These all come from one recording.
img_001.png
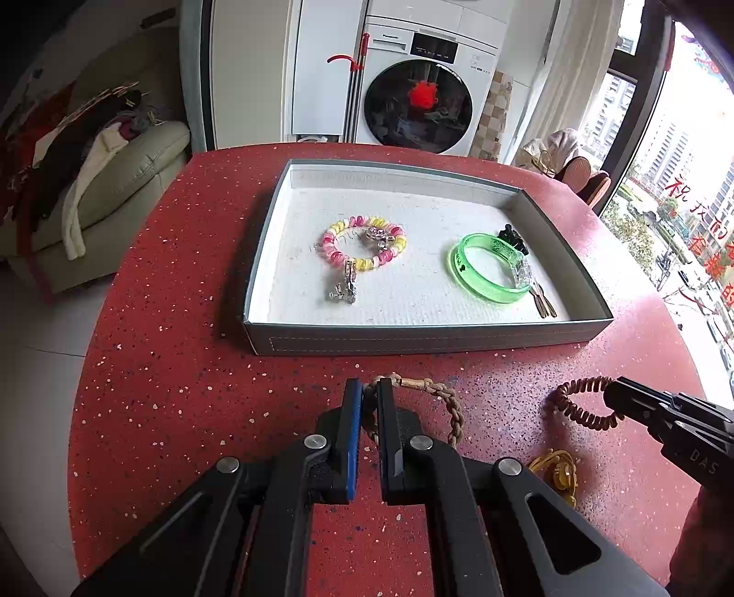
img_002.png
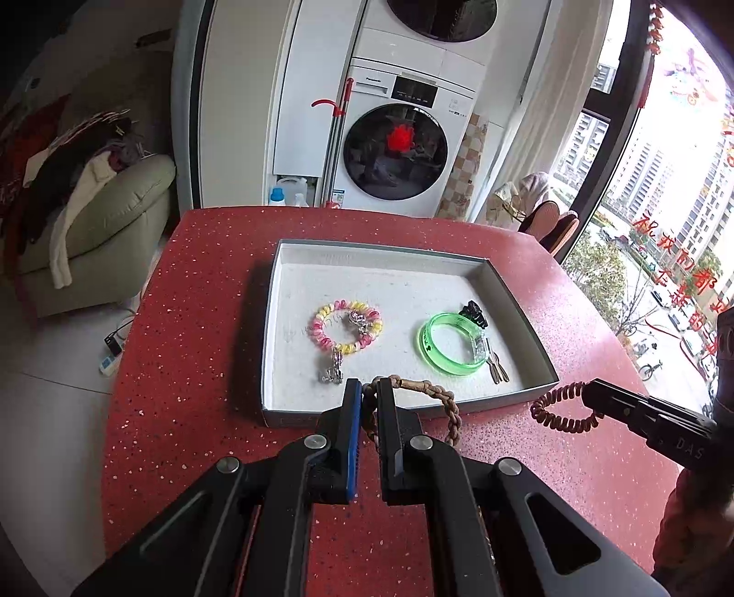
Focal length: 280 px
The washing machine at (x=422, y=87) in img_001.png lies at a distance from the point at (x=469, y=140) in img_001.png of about 36.5 cm.
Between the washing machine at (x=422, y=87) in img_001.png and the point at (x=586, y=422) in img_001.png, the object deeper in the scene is the washing machine at (x=422, y=87) in img_001.png.
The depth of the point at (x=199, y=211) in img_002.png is 38.9 cm.
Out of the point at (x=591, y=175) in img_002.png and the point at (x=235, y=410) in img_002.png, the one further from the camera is the point at (x=591, y=175) in img_002.png.
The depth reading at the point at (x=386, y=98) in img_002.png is 94.7 cm.
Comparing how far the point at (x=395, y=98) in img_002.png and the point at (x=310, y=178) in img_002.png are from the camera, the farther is the point at (x=310, y=178) in img_002.png.
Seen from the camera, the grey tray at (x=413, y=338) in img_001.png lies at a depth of 16.0 cm.
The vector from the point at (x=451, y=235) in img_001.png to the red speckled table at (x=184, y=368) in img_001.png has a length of 25.3 cm.
